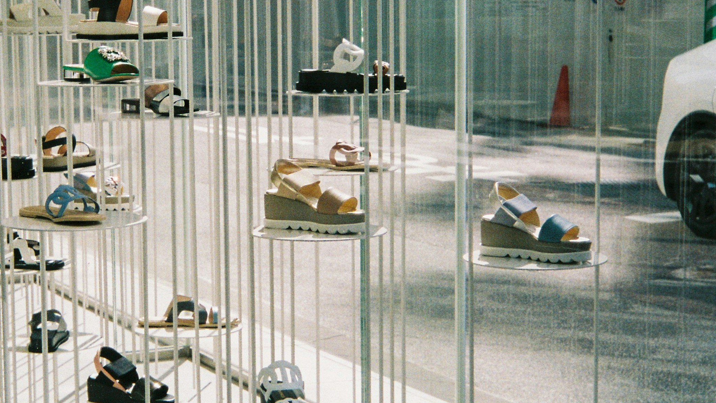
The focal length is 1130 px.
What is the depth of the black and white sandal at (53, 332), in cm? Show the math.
Edge pixels: (50, 309), (50, 352)
Physical size ~ 15.8 cm
Size in pixels = 352 - 309 = 43 px
Depth = focal length * physical size / size in pixels = 1130 * 15.8 / 43 = 415.2 cm
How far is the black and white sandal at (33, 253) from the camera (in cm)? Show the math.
Edge pixels: (7, 243), (64, 266)
Physical size ~ 23.3 cm
Size in pixels = sqrt((64 - 7)**2 + (266 - 243)**2) = 61 px
Depth = focal length * physical size / size in pixels = 1130 * 23.3 / 61 = 431.6 cm
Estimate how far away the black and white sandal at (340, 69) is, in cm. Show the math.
Edge pixels: (298, 75), (364, 75)
Physical size ~ 18.0 cm
Size in pixels = 364 - 298 = 66 px
Depth = focal length * physical size / size in pixels = 1130 * 18.0 / 66 = 308.2 cm
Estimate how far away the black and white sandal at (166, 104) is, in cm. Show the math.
Edge pixels: (143, 100), (189, 100)
Physical size ~ 17.7 cm
Size in pixels = 189 - 143 = 46 px
Depth = focal length * physical size / size in pixels = 1130 * 17.7 / 46 = 434.8 cm
